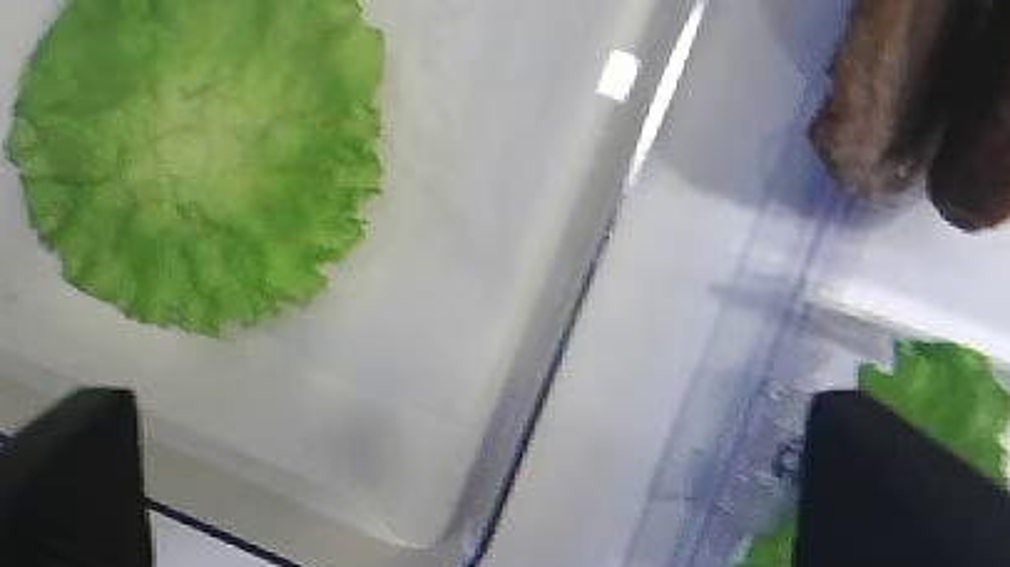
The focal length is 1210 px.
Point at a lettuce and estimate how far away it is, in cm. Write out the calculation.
Pixel: (195, 125)
Endpoints: (21, 89), (378, 168)
Span in the image = sqrt((378 - 21)^2 + (168 - 89)^2) = 366 px
Physical span: about 11.2 cm
Depth = focal length * physical span / span in the image = 1210 * 11.2 / 366 = 37.0 cm
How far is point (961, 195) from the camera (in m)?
0.273
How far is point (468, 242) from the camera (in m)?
0.353
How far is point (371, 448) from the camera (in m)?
0.356
